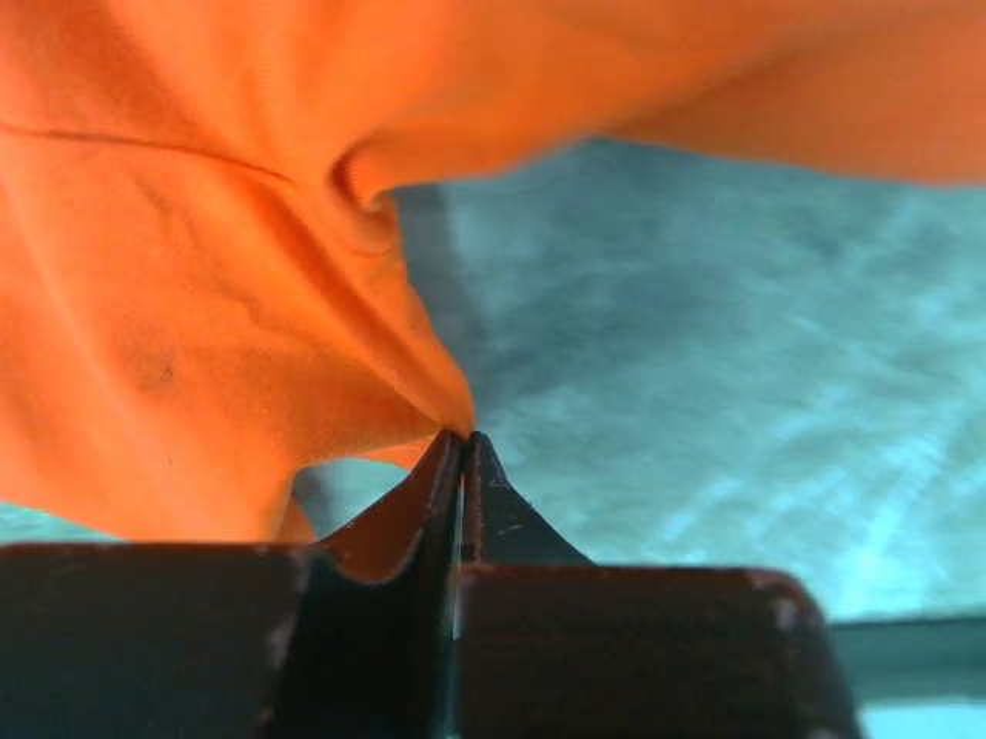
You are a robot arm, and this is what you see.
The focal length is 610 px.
The off-center distance of the orange t-shirt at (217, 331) from the gripper centerline is 54 mm to the left.
To be level with the orange t-shirt, the gripper must still advance 9 mm.
